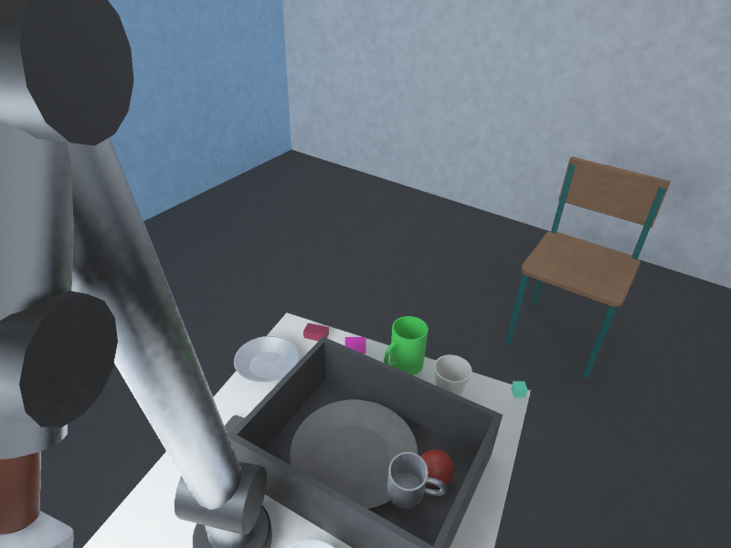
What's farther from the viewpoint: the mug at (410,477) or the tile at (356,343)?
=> the tile
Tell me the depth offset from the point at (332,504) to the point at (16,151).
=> -0.523m
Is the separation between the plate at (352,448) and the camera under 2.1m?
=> yes
